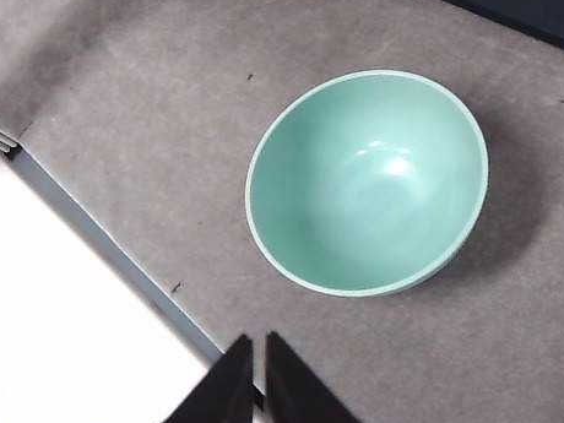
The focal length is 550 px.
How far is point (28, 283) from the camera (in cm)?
41.3
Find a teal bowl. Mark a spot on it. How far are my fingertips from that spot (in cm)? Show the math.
Where the fingertips would meet: pixel (260, 351), depth ≈ 12.3 cm
Teal bowl: pixel (367, 177), depth ≈ 32.6 cm
Forward = object depth − fingertip depth = 32.6 − 12.3 = 20.3 cm
Right of the fingertips ≈ 6.5 cm
Down from the fingertips ≈ -5.4 cm
Distance = √(forward² + right² + down²) = √(20.3² + 6.5² + (-5.4)²) = 22.0 cm
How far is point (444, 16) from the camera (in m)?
0.345
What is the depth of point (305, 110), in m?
0.309
